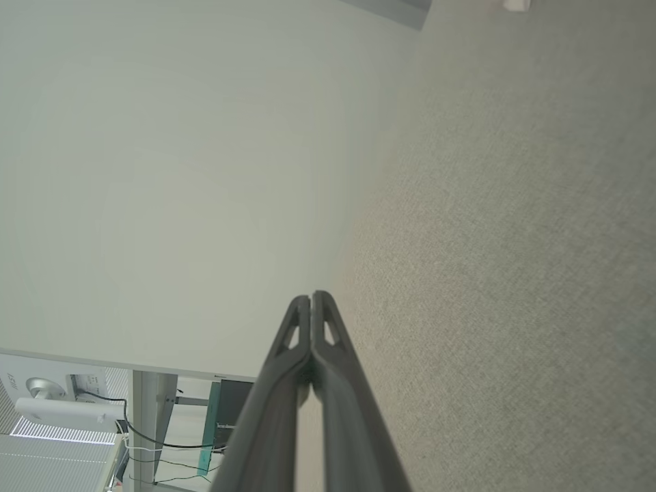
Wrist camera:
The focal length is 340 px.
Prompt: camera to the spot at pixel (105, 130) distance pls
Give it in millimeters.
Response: 635

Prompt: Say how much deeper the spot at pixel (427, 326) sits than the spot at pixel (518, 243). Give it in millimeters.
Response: 52

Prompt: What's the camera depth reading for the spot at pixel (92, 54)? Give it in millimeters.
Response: 578

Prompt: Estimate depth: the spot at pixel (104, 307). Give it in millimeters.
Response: 811

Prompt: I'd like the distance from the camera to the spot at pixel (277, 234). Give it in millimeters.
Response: 780

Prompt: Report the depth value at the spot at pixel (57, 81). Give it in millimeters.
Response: 583

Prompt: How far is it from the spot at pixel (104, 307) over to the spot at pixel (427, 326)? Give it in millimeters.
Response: 869

